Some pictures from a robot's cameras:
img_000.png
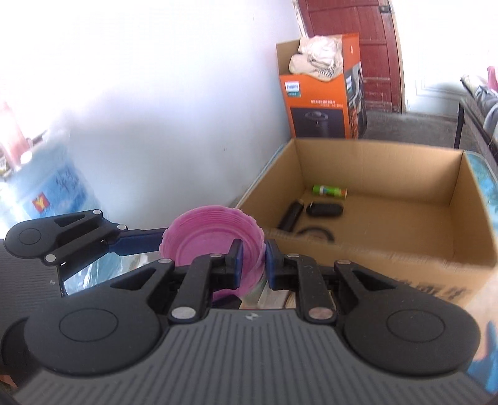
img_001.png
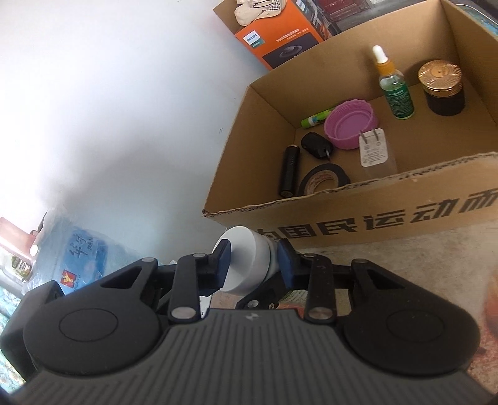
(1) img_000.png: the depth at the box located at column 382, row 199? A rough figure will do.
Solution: 38 centimetres.
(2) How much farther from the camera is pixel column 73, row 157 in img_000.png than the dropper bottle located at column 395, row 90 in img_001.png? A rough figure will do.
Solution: 38 centimetres.
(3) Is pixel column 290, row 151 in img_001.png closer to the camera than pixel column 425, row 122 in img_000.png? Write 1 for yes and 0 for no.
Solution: 1
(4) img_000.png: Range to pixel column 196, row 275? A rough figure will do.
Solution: 8 centimetres.
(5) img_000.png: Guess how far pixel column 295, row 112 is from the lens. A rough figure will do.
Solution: 142 centimetres.
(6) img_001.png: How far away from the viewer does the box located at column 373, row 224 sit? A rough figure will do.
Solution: 16 centimetres.
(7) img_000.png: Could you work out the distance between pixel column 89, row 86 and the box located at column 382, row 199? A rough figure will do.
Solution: 88 centimetres.
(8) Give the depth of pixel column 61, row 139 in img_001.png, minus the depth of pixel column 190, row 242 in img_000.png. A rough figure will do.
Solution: 43 centimetres.
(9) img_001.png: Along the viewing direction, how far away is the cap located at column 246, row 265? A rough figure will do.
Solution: 13 centimetres.
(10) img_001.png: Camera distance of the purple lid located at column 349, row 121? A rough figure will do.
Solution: 28 centimetres.
